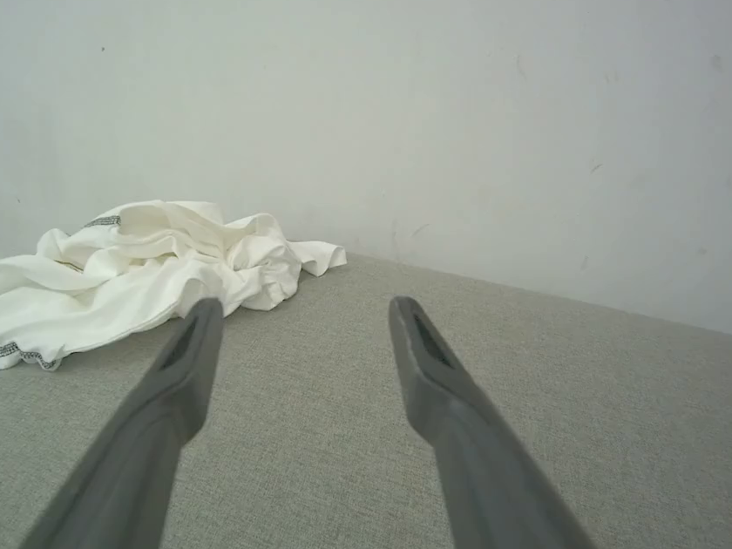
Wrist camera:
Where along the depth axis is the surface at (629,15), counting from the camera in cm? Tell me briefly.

Seen from the camera, the surface at (629,15) lies at a depth of 47.1 cm.

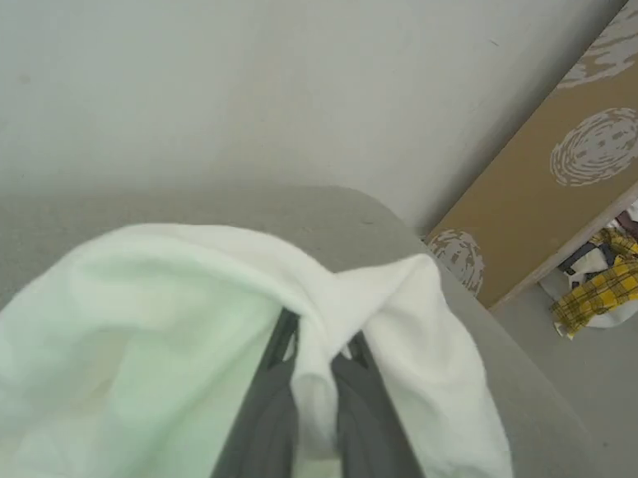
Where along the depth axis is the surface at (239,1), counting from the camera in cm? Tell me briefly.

Seen from the camera, the surface at (239,1) lies at a depth of 42.0 cm.

